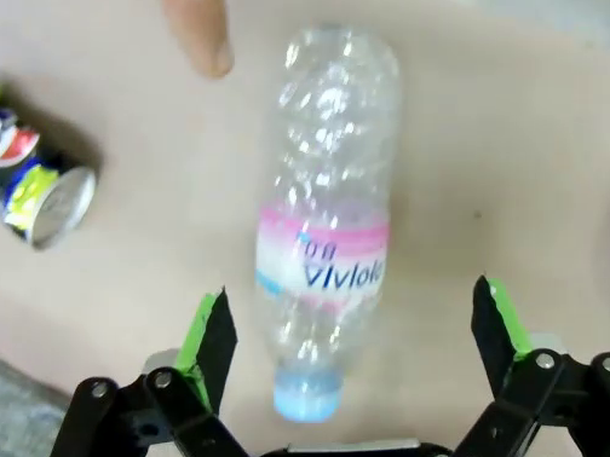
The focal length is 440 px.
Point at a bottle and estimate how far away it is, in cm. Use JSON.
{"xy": [326, 244], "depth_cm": 15.7}
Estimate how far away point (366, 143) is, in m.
0.159
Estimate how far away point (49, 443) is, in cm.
20.2
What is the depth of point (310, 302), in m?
0.162
